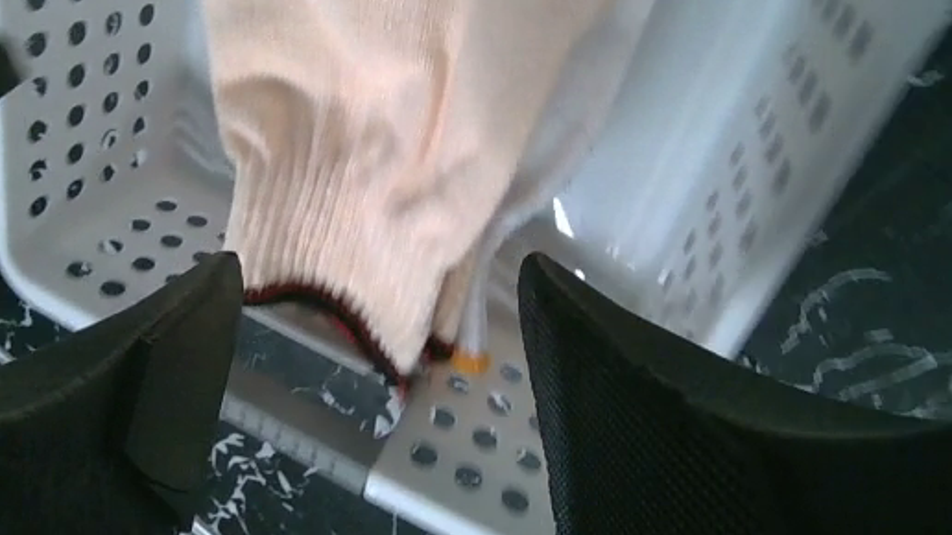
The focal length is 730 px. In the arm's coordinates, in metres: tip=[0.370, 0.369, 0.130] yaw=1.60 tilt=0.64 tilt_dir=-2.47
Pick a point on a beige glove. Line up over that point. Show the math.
Beige glove: at (392, 37)
Spot straight below the gripper: (446, 199)
Offset right in the image ≈ -0.021 m
Offset up in the image ≈ 0.037 m
Image right, in the arm's axes = (cos(yaw), sin(yaw)) = (cos(1.60), sin(1.60)) = (-0.029, 1.000)
Image up, in the arm's axes = (-sin(yaw), cos(yaw)) = (-1.000, -0.029)
Move = offset right * image right + offset up * image up = -0.021 * (-0.029, 1.000) + 0.037 * (-1.000, -0.029) = (-0.036, -0.022) m
Target = tip + move = (0.370, 0.369) + (-0.036, -0.022) = (0.334, 0.347) m
Distance to move = sqrt((-0.036)^2 + (-0.022)^2) = 0.042 m
Lined up before the move (within 0.02 m)? 0.042 >= 0.02, so no
